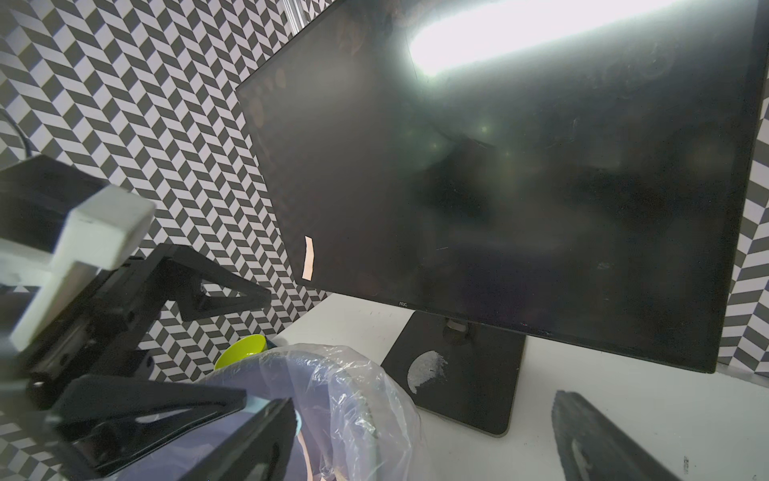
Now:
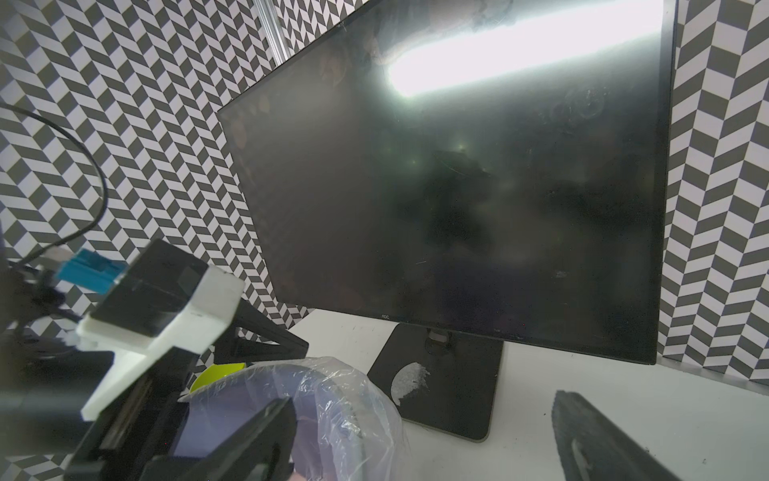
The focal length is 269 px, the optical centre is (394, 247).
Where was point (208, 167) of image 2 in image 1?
[229, 148]
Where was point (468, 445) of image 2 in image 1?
[487, 439]
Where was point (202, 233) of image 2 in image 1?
[224, 214]
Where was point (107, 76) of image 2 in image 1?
[130, 54]
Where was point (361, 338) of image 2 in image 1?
[378, 324]
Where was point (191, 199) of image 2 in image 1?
[213, 180]
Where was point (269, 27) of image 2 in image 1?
[288, 1]
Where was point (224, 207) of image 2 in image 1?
[244, 189]
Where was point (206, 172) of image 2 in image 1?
[226, 153]
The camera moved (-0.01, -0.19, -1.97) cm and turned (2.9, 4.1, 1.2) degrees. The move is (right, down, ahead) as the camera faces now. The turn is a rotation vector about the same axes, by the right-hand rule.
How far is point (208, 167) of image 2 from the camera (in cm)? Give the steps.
In image 1: (229, 148)
Lens distortion: small
With the camera's turn undone = (229, 148) rotated by (-2.9, -4.1, -1.2) degrees = (202, 163)
Parallax in x = 202 − 208 = -6 px, too small to triangulate
Estimated depth ≈ 59.7 cm
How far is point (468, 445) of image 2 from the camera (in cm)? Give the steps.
In image 1: (487, 439)
Lens distortion: small, but non-square pixels can throw off triangulation
Estimated depth ≈ 39.1 cm
